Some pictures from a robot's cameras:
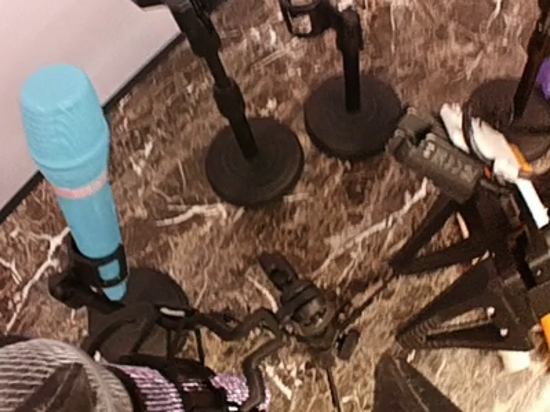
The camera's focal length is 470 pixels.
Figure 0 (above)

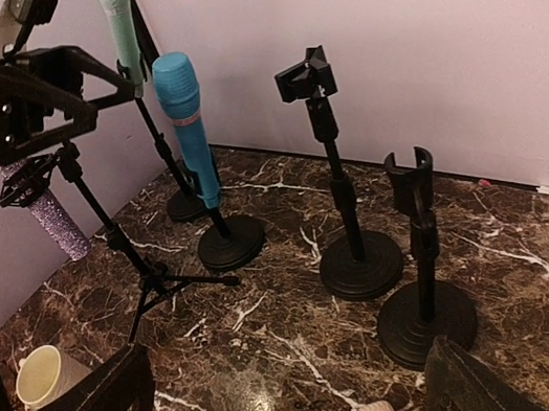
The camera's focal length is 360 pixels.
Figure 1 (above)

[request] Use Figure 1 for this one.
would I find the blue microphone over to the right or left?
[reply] left
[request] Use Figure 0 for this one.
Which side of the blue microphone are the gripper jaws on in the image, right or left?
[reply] right
